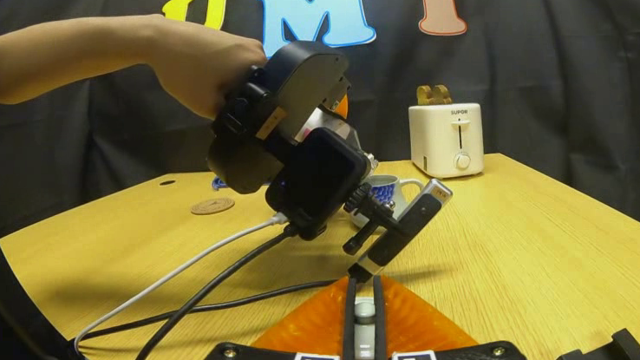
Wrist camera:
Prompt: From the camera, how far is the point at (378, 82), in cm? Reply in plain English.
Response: The distance between the lens and the point at (378, 82) is 69.8 cm.

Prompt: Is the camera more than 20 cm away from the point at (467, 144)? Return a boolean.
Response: True

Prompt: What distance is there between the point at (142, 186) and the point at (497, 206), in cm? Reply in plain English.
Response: The point at (497, 206) lies at a distance from the point at (142, 186) of about 99.1 cm.

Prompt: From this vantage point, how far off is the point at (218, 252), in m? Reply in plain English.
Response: The point at (218, 252) is at a depth of 0.333 m.

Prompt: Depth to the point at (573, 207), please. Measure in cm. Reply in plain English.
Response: From where the picture was taken, the point at (573, 207) is about 27.2 cm away.

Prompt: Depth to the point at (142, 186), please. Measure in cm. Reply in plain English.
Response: The point at (142, 186) appears at a camera distance of 81.3 cm.

